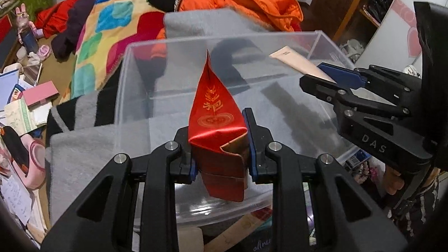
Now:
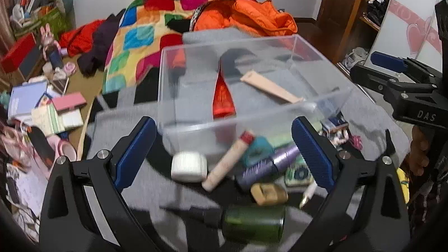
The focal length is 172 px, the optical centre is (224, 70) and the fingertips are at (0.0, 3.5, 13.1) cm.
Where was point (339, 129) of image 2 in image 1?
[361, 164]
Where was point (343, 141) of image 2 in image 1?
[365, 178]
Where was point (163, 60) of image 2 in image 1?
[126, 63]
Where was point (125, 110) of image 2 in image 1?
[83, 134]
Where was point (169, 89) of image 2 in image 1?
[140, 103]
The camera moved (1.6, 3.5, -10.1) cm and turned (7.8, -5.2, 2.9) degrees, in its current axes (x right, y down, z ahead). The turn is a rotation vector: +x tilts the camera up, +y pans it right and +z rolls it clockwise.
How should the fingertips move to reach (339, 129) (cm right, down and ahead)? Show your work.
Same point in image 1: (361, 164)
Lens distortion: too large to triangulate
Estimated depth ≈ 20.9 cm
Right of the camera ≈ 17.7 cm
Down from the camera ≈ 9.1 cm
From the fingertips = (right, down, depth) − fingertips = (17.7, 9.1, 20.9) − (0.0, 3.5, 13.1) = (17.7, 5.6, 7.8) cm
Would the fingertips close on that exact spot? no
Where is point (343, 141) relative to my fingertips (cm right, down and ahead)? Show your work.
Same point in image 1: (365, 178)
Lens distortion: too large to triangulate
Estimated depth ≈ 19.3 cm
Right of the camera ≈ 17.6 cm
Down from the camera ≈ 10.5 cm
From the fingertips = (right, down, depth) − fingertips = (17.6, 10.5, 19.3) − (0.0, 3.5, 13.1) = (17.6, 7.0, 6.2) cm
Would the fingertips close on that exact spot? no
